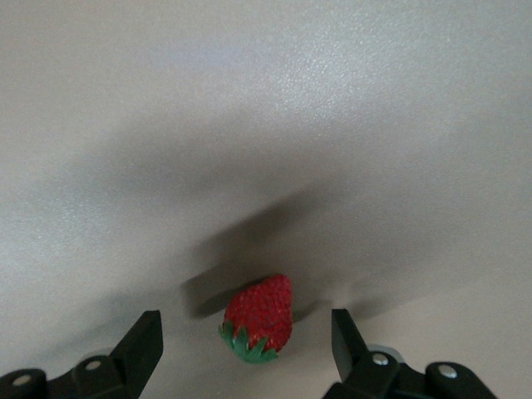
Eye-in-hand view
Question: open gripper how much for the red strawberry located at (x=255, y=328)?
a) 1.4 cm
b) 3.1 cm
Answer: b)

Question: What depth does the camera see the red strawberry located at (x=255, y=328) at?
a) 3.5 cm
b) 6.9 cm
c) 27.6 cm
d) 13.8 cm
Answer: d)

